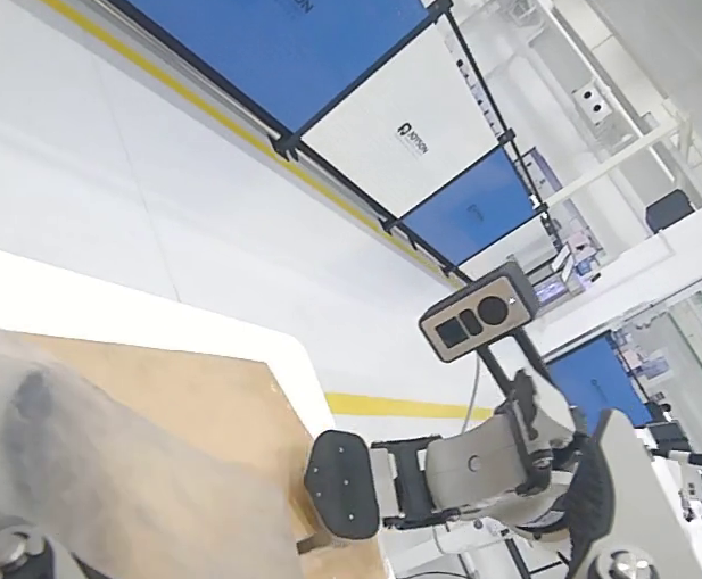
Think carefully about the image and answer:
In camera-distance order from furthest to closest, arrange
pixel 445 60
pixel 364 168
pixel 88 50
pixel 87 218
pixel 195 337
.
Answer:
1. pixel 364 168
2. pixel 445 60
3. pixel 88 50
4. pixel 87 218
5. pixel 195 337

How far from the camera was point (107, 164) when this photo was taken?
1781mm

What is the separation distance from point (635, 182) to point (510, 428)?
6.585 m

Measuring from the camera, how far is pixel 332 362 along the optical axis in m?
2.384

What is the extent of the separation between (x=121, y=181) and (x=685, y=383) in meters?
6.304

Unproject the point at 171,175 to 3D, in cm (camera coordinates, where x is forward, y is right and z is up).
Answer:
(209.0, -66.9, 42.1)

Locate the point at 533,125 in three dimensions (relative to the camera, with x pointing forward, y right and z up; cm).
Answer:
(596.7, 185.3, 164.7)

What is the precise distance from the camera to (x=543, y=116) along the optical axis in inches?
234.29

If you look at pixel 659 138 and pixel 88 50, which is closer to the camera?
pixel 88 50

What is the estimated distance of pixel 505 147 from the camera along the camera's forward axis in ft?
13.364

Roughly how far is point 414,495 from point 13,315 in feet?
1.080

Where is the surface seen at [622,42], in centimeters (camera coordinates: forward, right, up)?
(601.1, 275.1, 248.7)

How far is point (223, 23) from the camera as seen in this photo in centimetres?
256.6

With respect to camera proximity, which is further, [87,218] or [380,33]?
[380,33]

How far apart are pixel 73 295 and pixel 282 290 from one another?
188.2 centimetres

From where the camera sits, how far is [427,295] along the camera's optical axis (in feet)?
14.221

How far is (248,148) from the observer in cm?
291.0

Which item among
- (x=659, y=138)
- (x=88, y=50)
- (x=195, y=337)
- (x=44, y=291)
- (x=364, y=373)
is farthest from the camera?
(x=659, y=138)

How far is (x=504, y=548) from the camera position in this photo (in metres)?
2.786

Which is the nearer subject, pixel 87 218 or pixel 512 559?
pixel 87 218

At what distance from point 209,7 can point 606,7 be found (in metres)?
5.127

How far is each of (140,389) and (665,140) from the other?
6769 millimetres

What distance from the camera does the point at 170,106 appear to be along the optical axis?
7.893 feet
